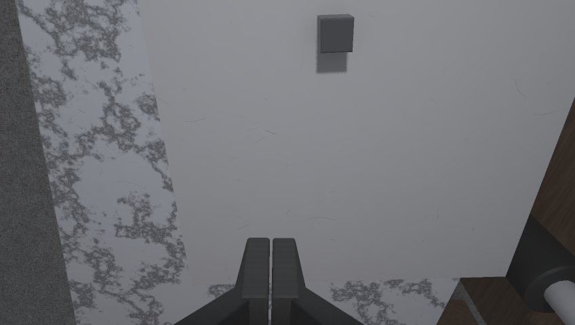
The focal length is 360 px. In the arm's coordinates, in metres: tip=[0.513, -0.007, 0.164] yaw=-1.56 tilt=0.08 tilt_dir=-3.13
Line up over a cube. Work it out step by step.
Cube: pixel (335, 33)
Going straight down, the gripper lands at: (274, 81)
Offset right in the picture: about 0.052 m
Offset up in the picture: about 0.051 m
Picture right, in the arm's axes = (cos(yaw), sin(yaw)) = (cos(-1.56), sin(-1.56)) = (0.011, -1.000)
Picture up, in the arm's axes = (-sin(yaw), cos(yaw)) = (1.000, 0.011)
Move = offset right * picture right + offset up * picture up = 0.052 * (0.011, -1.000) + 0.051 * (1.000, 0.011) = (0.052, -0.051) m
New position = tip + move = (0.513, -0.007) + (0.052, -0.051) = (0.565, -0.058) m
Distance to move = sqrt(0.052^2 + (-0.051)^2) = 0.073 m
Already lined up (within 0.02 m)? 0.073 >= 0.02, so no
